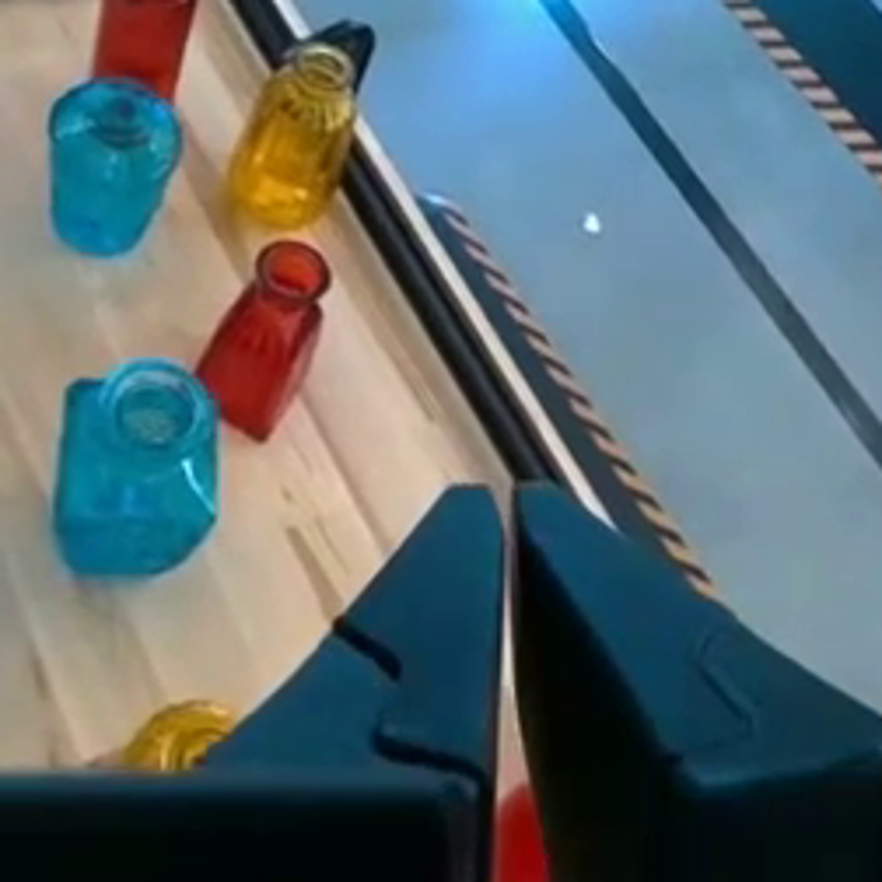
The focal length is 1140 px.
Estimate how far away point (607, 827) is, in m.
0.072
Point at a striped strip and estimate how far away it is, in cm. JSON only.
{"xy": [768, 36], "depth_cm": 264.0}
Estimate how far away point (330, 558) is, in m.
0.588
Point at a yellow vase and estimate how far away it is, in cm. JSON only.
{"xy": [285, 173], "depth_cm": 66.6}
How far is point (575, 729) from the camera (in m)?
0.078
